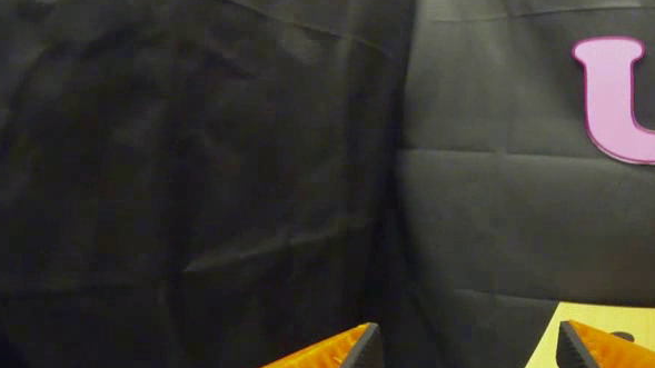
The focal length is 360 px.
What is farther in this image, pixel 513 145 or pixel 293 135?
pixel 513 145

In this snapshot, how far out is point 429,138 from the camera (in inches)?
31.67

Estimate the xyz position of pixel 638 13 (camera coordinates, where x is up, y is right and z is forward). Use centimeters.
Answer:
(41.0, 59.4, 42.6)

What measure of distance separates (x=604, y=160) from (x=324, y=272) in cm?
58.4

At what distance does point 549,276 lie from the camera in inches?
23.88

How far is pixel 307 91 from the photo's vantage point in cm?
57.4

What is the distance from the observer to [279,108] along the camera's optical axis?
0.532 metres

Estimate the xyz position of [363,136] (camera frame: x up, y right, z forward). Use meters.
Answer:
(0.107, 0.069, 0.696)

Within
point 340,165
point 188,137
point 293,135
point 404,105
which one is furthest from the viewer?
point 404,105

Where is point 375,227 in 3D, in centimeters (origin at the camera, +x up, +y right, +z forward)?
(-10.2, 9.6, 72.4)

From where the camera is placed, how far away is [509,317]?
2.210 ft

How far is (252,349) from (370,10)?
74.5 cm

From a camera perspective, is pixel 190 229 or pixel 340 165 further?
pixel 340 165

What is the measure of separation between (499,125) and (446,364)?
2.410ft

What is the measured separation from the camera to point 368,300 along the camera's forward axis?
0.690 metres

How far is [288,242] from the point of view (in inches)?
21.14

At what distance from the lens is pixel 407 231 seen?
849mm

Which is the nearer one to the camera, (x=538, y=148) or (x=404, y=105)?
(x=538, y=148)

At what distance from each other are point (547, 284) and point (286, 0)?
797mm

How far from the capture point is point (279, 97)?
1.737ft

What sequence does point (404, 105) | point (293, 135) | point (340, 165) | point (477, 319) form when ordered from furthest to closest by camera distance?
point (404, 105), point (477, 319), point (340, 165), point (293, 135)

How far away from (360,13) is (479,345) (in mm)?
910

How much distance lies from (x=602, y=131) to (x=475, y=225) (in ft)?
1.189
